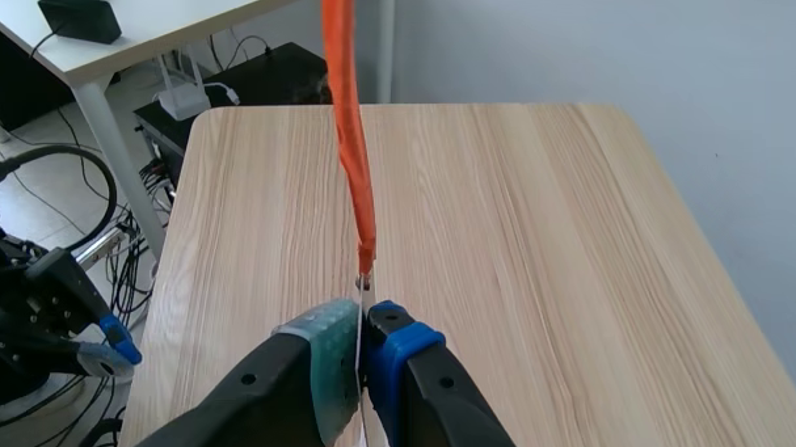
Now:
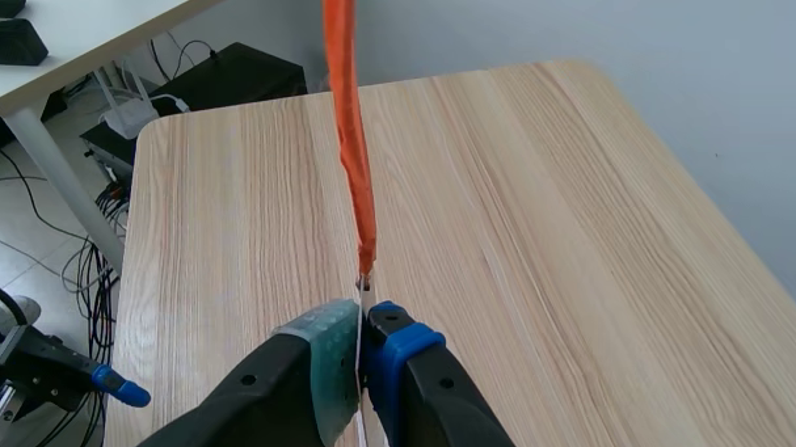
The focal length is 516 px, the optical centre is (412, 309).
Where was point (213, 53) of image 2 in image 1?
[268, 49]
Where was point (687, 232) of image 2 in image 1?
[689, 281]
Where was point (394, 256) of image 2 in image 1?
[413, 265]
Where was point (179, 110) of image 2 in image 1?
[230, 101]
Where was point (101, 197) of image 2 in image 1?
[144, 170]
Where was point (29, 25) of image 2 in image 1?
[109, 7]
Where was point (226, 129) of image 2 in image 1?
[275, 126]
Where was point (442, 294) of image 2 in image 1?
[453, 306]
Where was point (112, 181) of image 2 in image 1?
[156, 157]
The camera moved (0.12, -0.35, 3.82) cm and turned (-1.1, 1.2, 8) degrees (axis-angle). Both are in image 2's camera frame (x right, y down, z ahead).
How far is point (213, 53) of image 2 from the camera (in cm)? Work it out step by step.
In image 1: (268, 49)
Lens distortion: small
Without the rotation = (268, 49) rotated by (1.1, -1.2, -8) degrees = (219, 58)
Disparity in x = 219 - 213 = 6 px, too small to triangulate
Depth by eye: about 123.3 cm
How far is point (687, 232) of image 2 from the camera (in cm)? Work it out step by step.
In image 1: (689, 281)
Lens distortion: small
Without the rotation = (689, 281) rotated by (1.1, -1.2, -8) degrees = (669, 234)
Disparity in x = 669 - 687 = -18 px
Pixels from centre = 669 - 412 = 257 px
Depth = (focal length * move right - pixels from centre * move ahead) / disparity = (516 * 0.12 - 257 * 3.82) / (-18) = (61.92 - 981.74) / (-18) = -919.82 / (-18) = 51.1 cm
